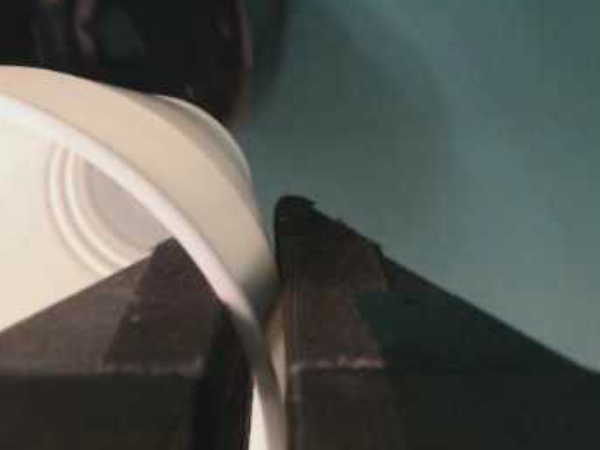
1. Point <329, 33> is how far from the camera? Answer in a sentence.
The camera is 313 millimeters from point <329, 33>.
2. Would point <320, 372> be farther from the viewpoint than point <138, 25>?
no
3. What depth does the camera see point <498, 226> at? Tell me briefly.
Close to 320 millimeters.
4. Point <138, 25> and point <26, 346>: distance? Tell me briefly.
About 248 millimeters.
5. What is the depth value of point <26, 346>? Tell me briefly.
Roughly 75 millimeters.
6. Along the viewing direction, how far away is point <550, 174>? Tell me briefly.
Roughly 314 millimeters.
7. Camera-to-point <541, 153> range? Tell me briefly.
About 313 millimeters.
8. Checking: how far is point <329, 33> from point <550, 174>? Answer in a sentence.
The distance is about 76 millimeters.
